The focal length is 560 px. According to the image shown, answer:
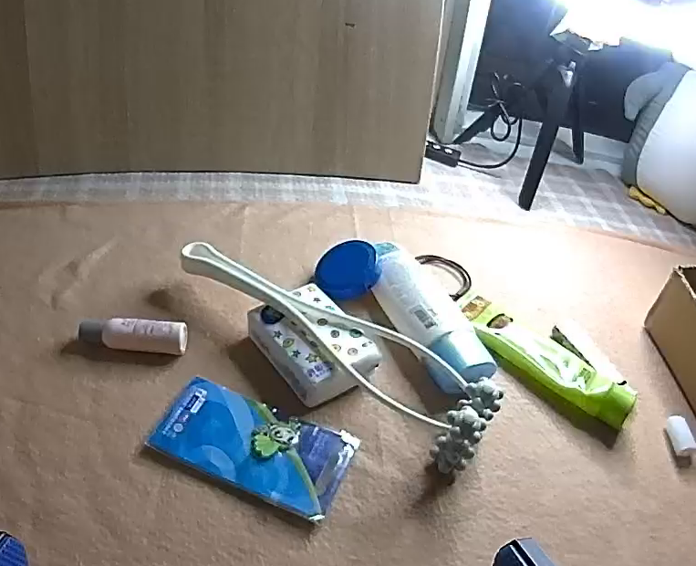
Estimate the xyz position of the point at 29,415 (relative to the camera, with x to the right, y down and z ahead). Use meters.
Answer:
(-0.196, 0.078, 0.300)

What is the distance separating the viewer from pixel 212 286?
40.8cm

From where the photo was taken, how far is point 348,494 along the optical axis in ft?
0.975

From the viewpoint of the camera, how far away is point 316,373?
0.328 m

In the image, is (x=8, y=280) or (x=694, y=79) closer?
(x=8, y=280)

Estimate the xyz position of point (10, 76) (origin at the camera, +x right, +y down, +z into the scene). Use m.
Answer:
(-0.309, -0.212, 0.444)

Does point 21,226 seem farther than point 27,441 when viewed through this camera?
Yes

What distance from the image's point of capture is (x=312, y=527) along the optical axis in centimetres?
27.9

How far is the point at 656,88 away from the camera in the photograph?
0.596 m

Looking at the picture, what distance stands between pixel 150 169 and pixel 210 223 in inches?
4.38

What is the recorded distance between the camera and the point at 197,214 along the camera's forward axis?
0.472 metres

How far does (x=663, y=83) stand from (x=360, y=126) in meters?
0.397

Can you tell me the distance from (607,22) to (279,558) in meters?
0.550

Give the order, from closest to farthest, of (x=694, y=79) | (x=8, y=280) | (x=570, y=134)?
(x=8, y=280), (x=694, y=79), (x=570, y=134)

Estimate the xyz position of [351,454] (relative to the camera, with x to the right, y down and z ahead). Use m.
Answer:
(0.003, 0.098, 0.313)

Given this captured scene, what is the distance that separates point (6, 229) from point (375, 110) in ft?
1.162

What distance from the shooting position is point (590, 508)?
310mm

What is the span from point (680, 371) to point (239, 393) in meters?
0.349

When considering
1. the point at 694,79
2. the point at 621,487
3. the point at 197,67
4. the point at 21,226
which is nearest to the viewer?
the point at 621,487

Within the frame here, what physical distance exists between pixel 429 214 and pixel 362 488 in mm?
287

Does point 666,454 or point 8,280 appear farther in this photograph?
point 8,280

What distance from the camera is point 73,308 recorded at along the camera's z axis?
372 millimetres

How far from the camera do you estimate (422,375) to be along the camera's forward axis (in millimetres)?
371
